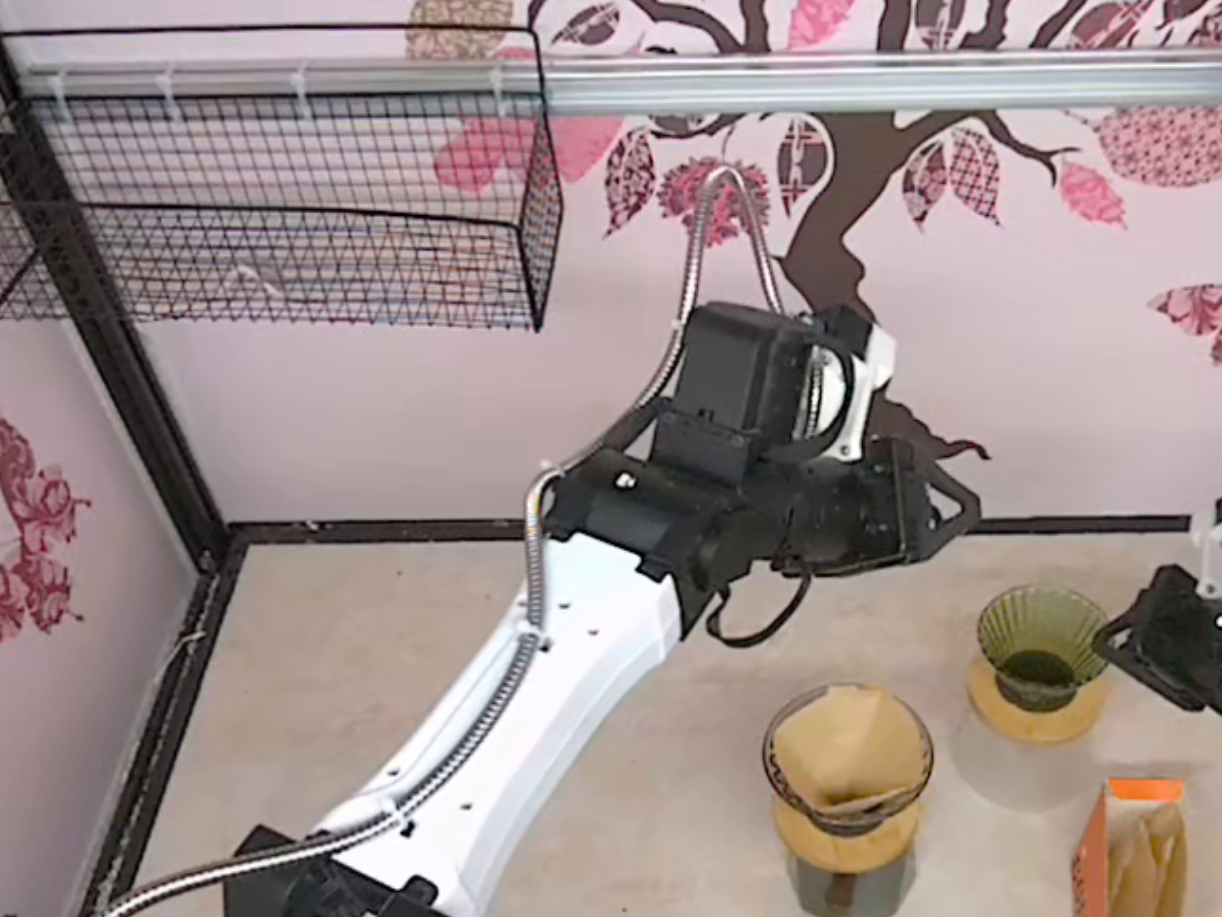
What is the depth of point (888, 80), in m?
0.95
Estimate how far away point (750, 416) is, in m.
0.66
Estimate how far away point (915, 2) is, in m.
0.93
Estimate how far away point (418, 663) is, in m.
1.14
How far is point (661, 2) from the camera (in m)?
0.92
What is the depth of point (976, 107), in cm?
99.1
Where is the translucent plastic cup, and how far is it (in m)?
(1004, 773), 1.036 m
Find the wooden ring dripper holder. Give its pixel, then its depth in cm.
(849, 855), 90.4 cm
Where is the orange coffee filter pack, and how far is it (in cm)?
(1133, 862), 91.7 cm
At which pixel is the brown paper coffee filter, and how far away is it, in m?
(843, 741), 0.905 m
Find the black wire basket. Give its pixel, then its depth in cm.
(355, 209), 81.4 cm
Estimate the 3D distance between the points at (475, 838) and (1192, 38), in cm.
76.1
